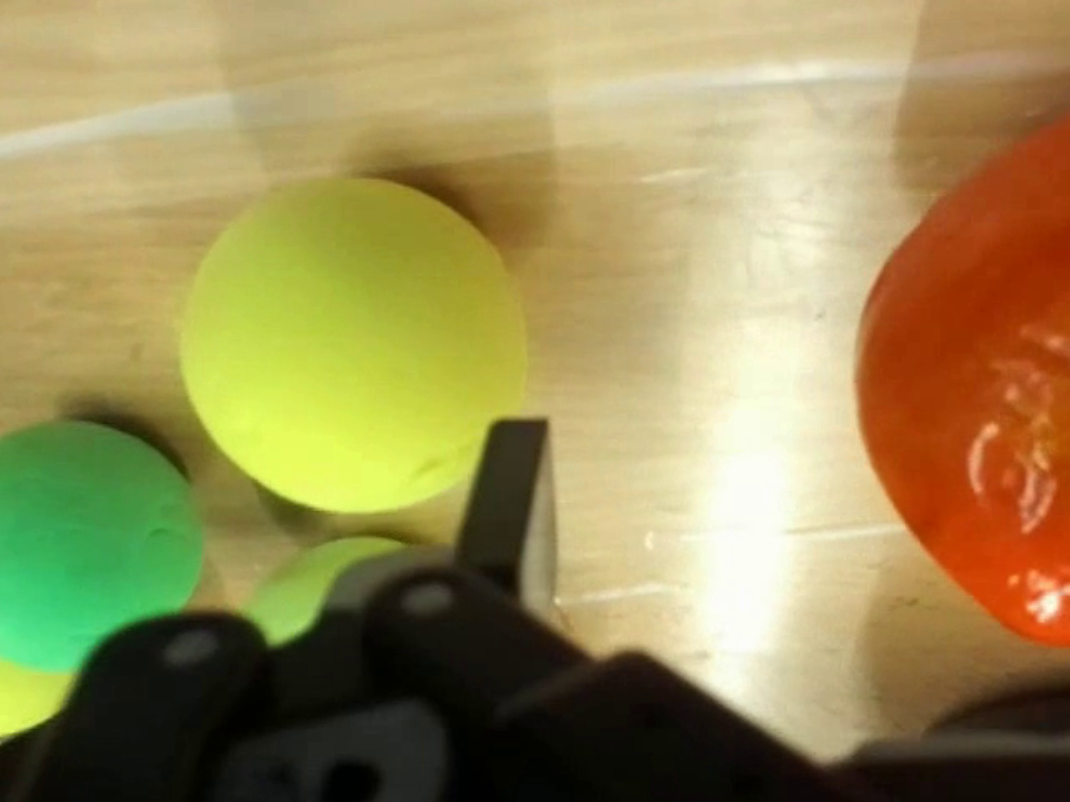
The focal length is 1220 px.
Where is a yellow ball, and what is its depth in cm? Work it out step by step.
Position in the image: (355, 345)
Endpoints: (253, 478), (451, 208)
Apparent span = sqrt((451 - 253)^2 + (478 - 208)^2) = 335 px
Physical span: about 5.9 cm
Distance from the camera = focal length * physical span / apparent span = 1220 * 5.9 / 335 = 21.5 cm
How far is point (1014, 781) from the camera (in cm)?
9.2
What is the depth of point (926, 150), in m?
0.205
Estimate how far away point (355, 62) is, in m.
0.212
